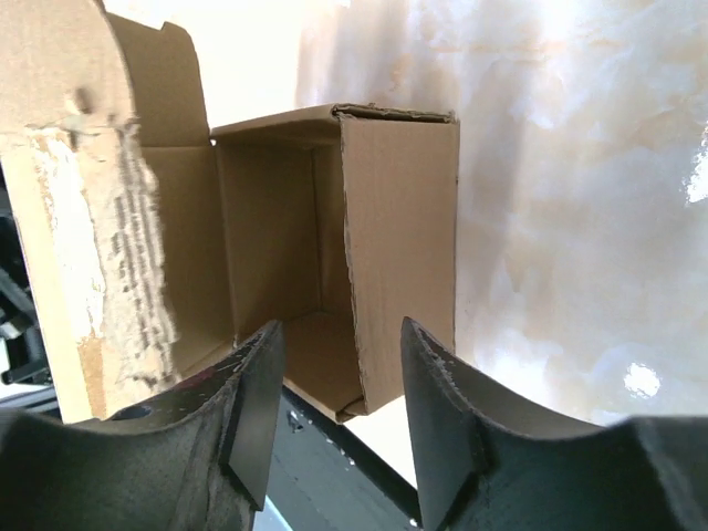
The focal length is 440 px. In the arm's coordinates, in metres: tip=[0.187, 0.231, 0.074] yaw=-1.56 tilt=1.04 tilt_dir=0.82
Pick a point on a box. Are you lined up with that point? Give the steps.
Box: pixel (308, 218)
Going straight down, the gripper lands at: (373, 319)
Error right in the picture ~ -0.094 m
Error up in the picture ~ 0.025 m
Picture right, in the arm's axes = (cos(yaw), sin(yaw)) = (cos(-1.56), sin(-1.56)) = (0.011, -1.000)
Picture up, in the arm's axes = (-sin(yaw), cos(yaw)) = (1.000, 0.011)
Move = error right * picture right + error up * picture up = -0.094 * (0.011, -1.000) + 0.025 * (1.000, 0.011) = (0.024, 0.094) m
New position = tip + move = (0.187, 0.231) + (0.024, 0.094) = (0.211, 0.325) m
Distance to move = sqrt(0.024**2 + 0.094**2) = 0.097 m
Lined up (within 0.02 m)? 0.097 >= 0.02, so no
